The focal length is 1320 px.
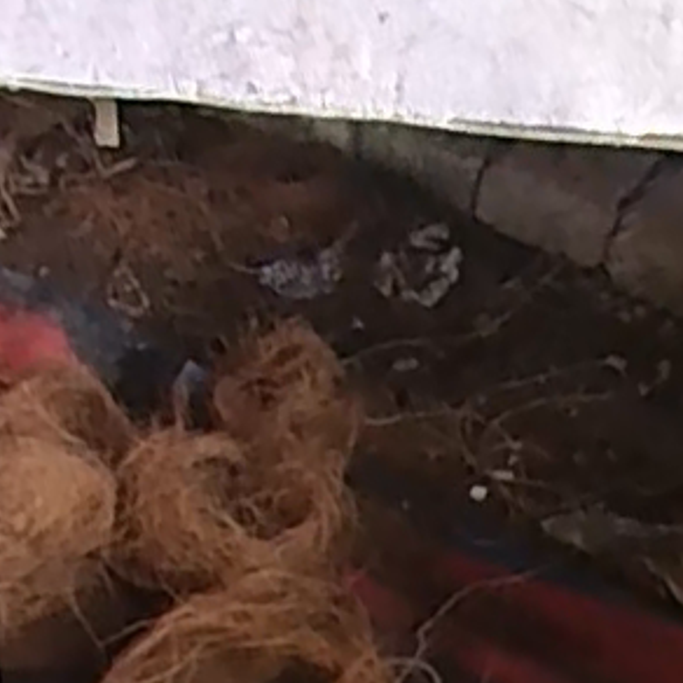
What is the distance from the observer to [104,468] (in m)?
0.644

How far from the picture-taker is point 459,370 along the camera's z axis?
0.913 metres

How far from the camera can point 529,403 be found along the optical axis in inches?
35.39

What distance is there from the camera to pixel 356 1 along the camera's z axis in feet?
2.070

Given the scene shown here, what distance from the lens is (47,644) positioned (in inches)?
26.07

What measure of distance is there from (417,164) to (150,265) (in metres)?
0.207

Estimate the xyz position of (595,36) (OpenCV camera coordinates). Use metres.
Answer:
(0.114, -0.137, 0.592)

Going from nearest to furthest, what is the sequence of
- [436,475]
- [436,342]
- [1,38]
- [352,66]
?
[352,66], [1,38], [436,475], [436,342]

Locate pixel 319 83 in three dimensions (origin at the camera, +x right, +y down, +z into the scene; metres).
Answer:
(-0.011, -0.127, 0.652)

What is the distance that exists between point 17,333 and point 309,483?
0.308 meters

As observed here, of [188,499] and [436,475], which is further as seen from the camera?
[436,475]

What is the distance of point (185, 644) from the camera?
1.902 ft

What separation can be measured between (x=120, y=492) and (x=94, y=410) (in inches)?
4.65

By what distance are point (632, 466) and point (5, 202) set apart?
0.505m

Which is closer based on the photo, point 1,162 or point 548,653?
point 548,653

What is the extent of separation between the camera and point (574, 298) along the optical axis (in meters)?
0.948

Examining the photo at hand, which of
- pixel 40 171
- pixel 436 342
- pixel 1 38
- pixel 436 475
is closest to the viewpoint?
pixel 1 38

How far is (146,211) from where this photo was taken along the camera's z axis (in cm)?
99.2

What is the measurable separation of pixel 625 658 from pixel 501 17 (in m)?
0.378

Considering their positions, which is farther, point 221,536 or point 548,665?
point 548,665

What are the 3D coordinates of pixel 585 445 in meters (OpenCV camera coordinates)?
(0.164, 0.070, 0.882)

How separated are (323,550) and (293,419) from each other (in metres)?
0.105

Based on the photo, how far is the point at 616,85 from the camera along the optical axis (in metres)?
0.580
